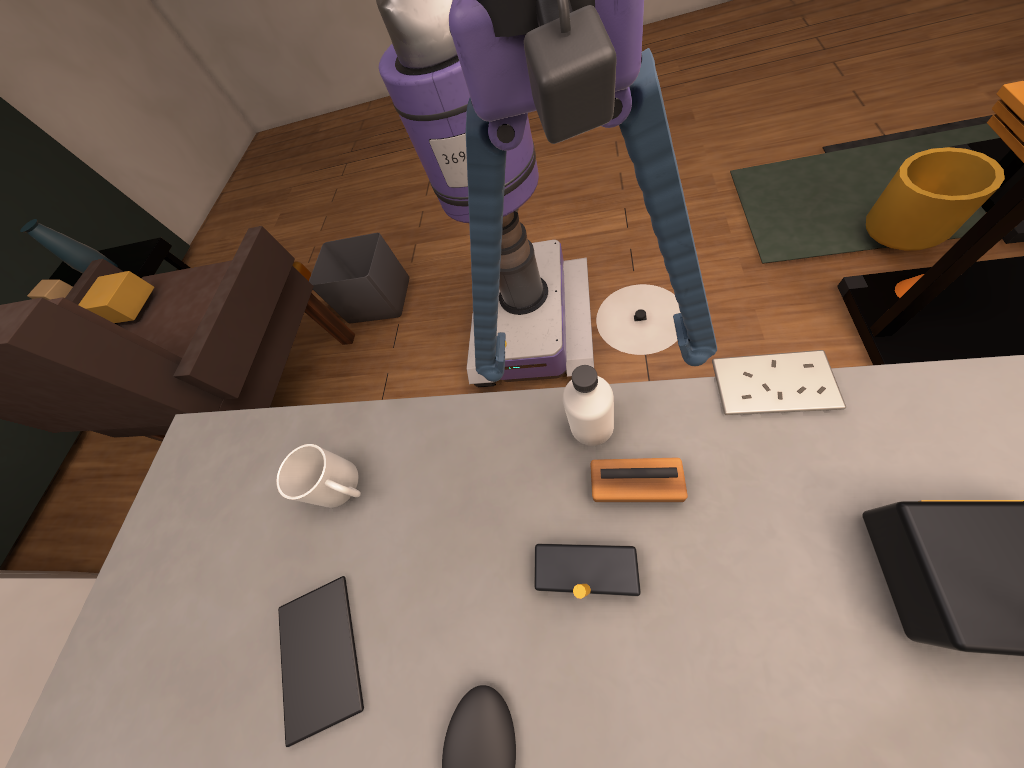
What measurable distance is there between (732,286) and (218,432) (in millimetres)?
1776

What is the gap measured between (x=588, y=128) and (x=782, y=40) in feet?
10.530

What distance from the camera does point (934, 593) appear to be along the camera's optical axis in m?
0.379

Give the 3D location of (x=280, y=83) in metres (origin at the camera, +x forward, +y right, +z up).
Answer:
(3.050, -1.883, 2.445)

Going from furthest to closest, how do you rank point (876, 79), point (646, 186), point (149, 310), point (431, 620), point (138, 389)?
point (876, 79) > point (149, 310) > point (138, 389) > point (431, 620) > point (646, 186)

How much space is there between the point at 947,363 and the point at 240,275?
169.5cm

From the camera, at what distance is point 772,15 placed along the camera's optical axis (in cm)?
232.2

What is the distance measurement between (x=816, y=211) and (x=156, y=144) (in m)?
3.998

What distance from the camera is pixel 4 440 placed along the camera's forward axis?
1769 mm

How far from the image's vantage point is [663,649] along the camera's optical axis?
47.0cm

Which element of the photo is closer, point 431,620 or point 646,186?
point 646,186

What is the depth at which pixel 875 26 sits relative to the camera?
2047 millimetres

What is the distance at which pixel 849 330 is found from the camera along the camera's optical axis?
4.409 feet

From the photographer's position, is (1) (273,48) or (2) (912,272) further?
(1) (273,48)

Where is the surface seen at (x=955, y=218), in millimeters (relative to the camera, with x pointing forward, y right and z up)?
(1234, 1460, 545)

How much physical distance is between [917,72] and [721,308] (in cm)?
168.9

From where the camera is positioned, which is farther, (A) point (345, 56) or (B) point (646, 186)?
(A) point (345, 56)

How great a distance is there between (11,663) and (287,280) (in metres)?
1.387

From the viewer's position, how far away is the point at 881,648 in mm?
424

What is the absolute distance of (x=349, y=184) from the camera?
8.578ft

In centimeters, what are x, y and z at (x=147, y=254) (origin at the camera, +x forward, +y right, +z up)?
(159.6, -155.1, 55.1)

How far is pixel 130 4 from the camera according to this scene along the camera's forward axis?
2508mm

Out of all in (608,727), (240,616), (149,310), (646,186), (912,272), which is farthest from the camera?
(149,310)
